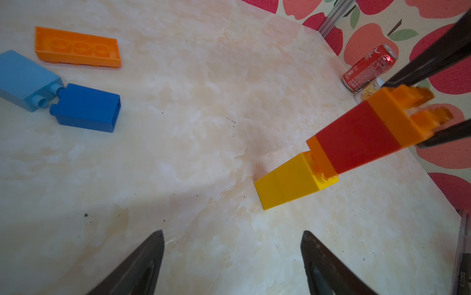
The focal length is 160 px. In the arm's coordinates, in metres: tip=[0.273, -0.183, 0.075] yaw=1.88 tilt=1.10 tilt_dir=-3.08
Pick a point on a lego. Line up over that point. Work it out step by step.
Lego: pixel (59, 46)
Going straight down, the gripper lands at: (199, 245)
Offset right in the picture ≈ -0.162 m
Offset up in the picture ≈ 0.155 m
Picture right, in the arm's axes = (cos(yaw), sin(yaw)) = (cos(1.88), sin(1.88)) = (-0.304, 0.953)
Picture up, in the arm's axes = (-sin(yaw), cos(yaw)) = (-0.953, -0.304)
Move = offset right · picture right + offset up · picture up = -0.162 · (-0.304, 0.953) + 0.155 · (-0.953, -0.304) = (-0.098, -0.202) m
Target = tip + move = (0.273, -0.183) + (-0.098, -0.202) = (0.175, -0.385) m
Length of the move = √((-0.098)² + (-0.202)²) = 0.225 m
Lined up before the move (within 0.02 m)? 0.225 ≥ 0.02, so no
